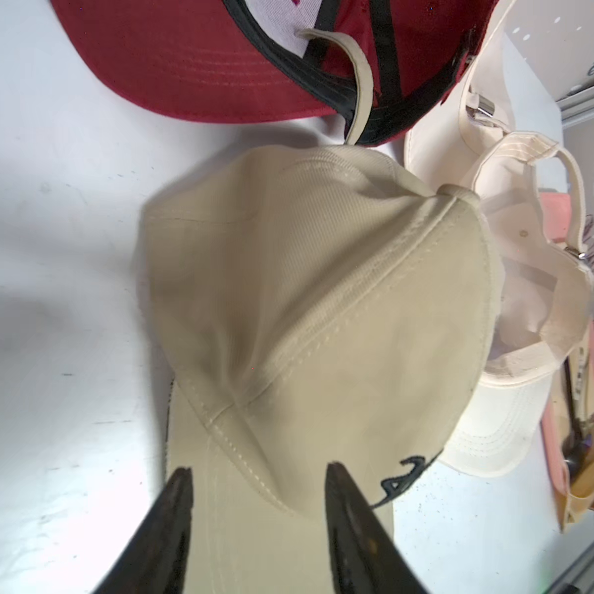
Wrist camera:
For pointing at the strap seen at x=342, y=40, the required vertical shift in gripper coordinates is up.
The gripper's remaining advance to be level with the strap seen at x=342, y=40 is 0.188 metres.
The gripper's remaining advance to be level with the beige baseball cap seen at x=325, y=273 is 0.051 metres.
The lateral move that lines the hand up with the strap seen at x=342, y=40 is 0.054 metres right.
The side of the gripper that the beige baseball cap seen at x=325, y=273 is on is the right.
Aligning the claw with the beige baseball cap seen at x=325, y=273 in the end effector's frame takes 0.026 metres right and 0.037 metres up.
